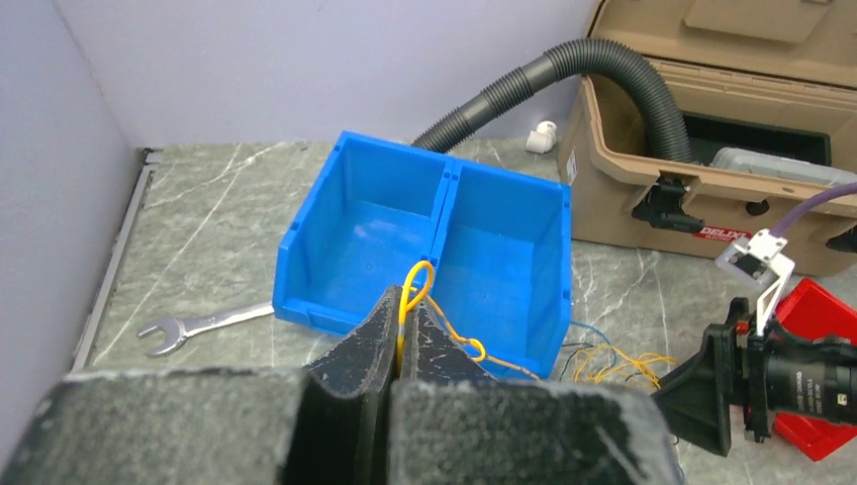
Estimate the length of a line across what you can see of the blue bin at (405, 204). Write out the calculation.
Physical span ≈ 30.0 cm
Opposite edges: (293, 221), (569, 286)
Apparent span = sqrt((569 - 293)^2 + (286 - 221)^2) = 284 px
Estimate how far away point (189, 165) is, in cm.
66.7
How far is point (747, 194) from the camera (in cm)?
50.1
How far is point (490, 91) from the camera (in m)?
0.603
